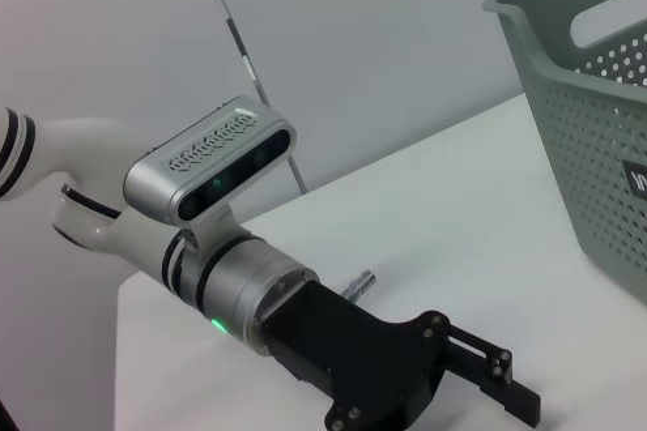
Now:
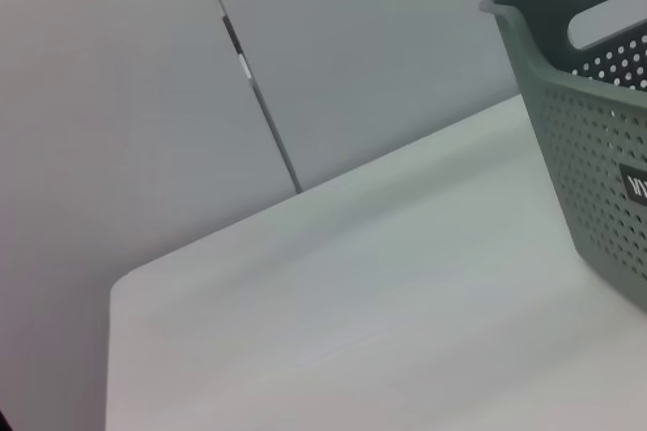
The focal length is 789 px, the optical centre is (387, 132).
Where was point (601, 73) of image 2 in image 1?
[604, 72]
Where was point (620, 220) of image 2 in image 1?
[623, 215]
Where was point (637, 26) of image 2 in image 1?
[639, 25]
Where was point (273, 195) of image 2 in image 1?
[278, 196]
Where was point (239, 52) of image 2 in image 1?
[243, 54]
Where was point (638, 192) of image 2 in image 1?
[641, 187]
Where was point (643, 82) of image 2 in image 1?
[646, 81]
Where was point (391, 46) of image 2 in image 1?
[394, 47]
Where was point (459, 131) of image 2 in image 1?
[462, 130]
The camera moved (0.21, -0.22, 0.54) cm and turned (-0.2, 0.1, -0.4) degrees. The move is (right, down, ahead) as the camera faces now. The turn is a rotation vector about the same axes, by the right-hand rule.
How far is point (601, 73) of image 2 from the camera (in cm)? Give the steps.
In image 1: (604, 72)
Lens distortion: small
Without the rotation = (604, 72) rotated by (0.2, -0.1, 0.4) degrees = (603, 71)
Shift in x = 603 - 601 = 2 px, too small to triangulate
Depth by eye ≈ 58.0 cm
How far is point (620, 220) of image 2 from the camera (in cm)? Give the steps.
In image 1: (623, 215)
Lens distortion: small
Without the rotation = (623, 215) rotated by (0.2, -0.1, 0.4) degrees = (621, 214)
Shift in y = 214 - 220 = -6 px, too small to triangulate
Depth by eye ≈ 45.3 cm
